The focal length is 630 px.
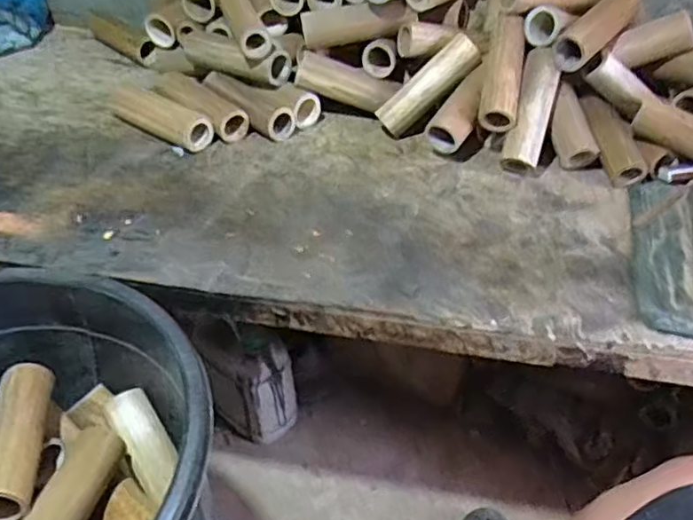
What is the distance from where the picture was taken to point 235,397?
112.9cm

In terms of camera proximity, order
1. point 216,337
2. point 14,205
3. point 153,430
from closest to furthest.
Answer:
point 153,430, point 14,205, point 216,337

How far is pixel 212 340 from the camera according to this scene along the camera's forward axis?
1.064 m

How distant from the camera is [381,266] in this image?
74.9 centimetres

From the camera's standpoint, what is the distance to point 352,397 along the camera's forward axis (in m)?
1.216

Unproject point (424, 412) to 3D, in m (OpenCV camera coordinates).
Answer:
(0.149, 0.289, 1.186)

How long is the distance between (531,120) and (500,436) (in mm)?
588

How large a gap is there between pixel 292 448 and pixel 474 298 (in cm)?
60.3

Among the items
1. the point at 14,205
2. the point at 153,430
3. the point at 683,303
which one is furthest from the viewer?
the point at 14,205

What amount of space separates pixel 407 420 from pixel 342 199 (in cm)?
52.7

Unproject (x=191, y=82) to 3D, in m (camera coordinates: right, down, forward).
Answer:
(-0.255, -0.292, 1.053)

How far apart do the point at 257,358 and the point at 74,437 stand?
1.068 feet

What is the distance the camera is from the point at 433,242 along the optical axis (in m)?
0.781

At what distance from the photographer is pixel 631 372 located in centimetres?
66.0

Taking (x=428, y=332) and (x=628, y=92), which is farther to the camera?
(x=628, y=92)

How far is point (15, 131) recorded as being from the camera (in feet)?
3.299

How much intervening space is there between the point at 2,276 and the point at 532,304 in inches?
24.00

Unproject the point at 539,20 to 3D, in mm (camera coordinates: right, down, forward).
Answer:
(284, -352, 907)

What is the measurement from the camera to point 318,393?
1220mm

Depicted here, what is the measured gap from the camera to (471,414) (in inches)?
45.80

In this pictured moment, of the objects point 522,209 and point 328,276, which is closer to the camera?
point 328,276

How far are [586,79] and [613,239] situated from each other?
0.258 metres

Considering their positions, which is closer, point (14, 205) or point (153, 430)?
point (153, 430)
